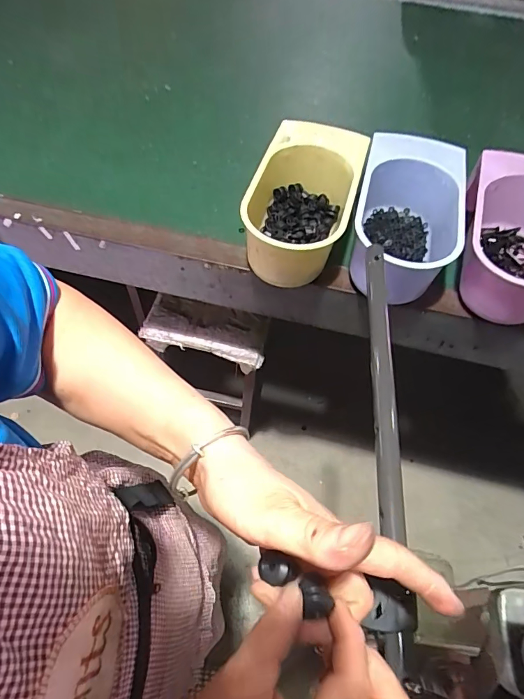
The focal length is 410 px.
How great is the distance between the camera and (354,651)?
0.194 metres

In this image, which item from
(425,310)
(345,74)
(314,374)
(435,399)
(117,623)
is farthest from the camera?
(314,374)

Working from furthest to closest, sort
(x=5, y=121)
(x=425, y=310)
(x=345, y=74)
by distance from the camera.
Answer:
(x=345, y=74) → (x=5, y=121) → (x=425, y=310)

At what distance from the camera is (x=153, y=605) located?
0.325m

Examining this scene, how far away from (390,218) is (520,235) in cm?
19.8

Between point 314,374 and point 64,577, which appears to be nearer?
point 64,577

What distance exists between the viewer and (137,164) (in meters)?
0.761

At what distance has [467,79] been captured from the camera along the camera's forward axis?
845 millimetres

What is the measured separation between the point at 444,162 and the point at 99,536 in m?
0.670

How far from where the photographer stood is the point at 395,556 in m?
0.216

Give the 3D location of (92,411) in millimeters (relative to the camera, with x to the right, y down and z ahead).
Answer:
(-125, 48, 292)

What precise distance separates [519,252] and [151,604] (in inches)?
27.29

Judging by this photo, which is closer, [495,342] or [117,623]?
[117,623]

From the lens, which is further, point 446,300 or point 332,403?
point 332,403

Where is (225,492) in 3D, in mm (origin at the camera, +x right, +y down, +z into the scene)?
(-20, 78, 211)

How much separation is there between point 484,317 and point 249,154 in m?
0.475

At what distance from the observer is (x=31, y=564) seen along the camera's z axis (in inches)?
6.57

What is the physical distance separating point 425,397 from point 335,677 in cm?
116.1

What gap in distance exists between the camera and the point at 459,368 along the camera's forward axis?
119.0 centimetres

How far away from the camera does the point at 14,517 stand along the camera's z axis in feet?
0.548

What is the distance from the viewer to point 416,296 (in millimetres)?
600

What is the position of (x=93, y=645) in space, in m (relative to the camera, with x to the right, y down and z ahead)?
(-0.091, 0.160, 0.197)

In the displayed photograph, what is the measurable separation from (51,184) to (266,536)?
814 millimetres
